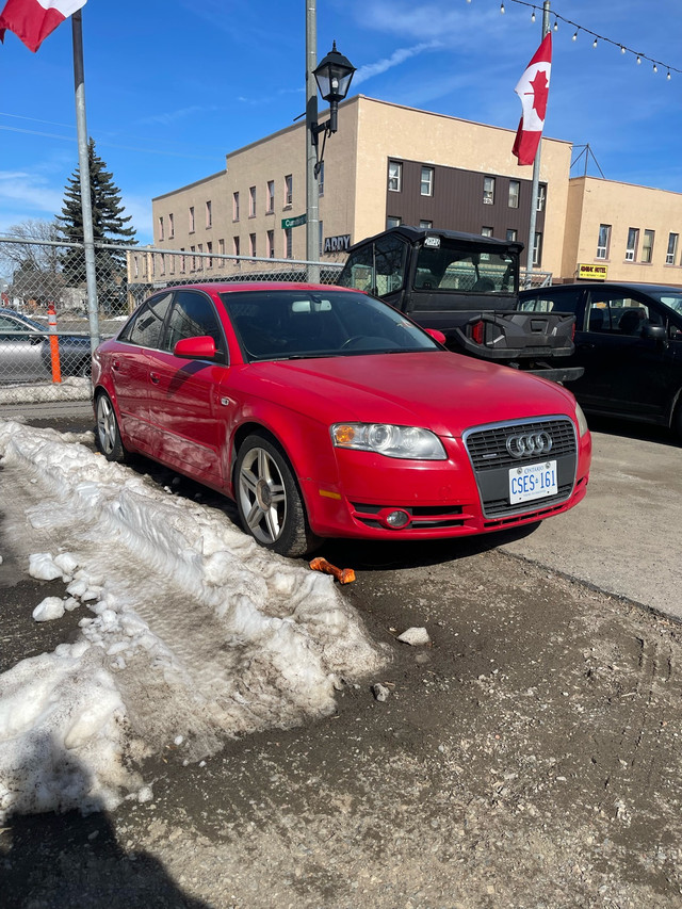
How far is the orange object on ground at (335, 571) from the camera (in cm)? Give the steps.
Edge pixels: (309, 562), (355, 580)
True span ~ 25.8 cm
Span in pixels = sqrt((355 - 309)**2 + (580 - 562)**2) = 49 px
Focal length ~ 670 px
Distance = focal length * true span / span in pixels = 670 * 25.8 / 49 = 352.8 cm
